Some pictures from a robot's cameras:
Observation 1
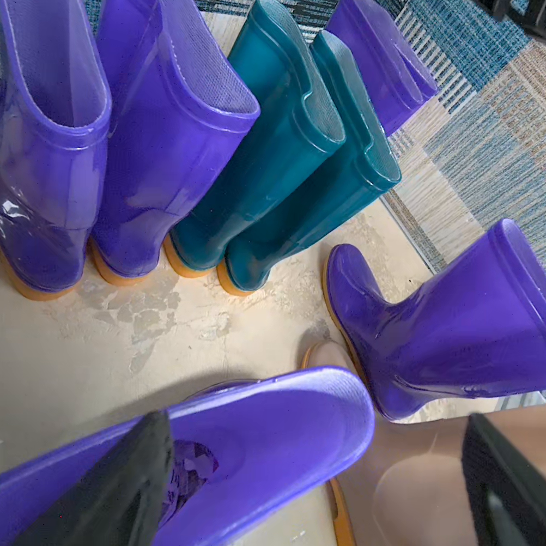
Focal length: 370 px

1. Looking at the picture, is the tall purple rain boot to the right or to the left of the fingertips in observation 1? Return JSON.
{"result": "right"}
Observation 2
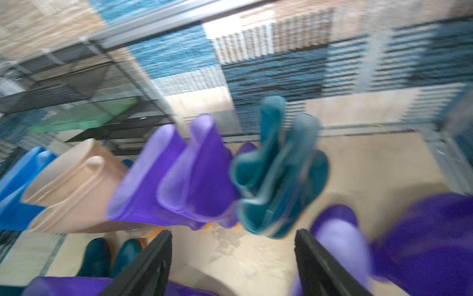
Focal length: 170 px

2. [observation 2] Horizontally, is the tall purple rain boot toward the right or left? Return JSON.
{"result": "left"}
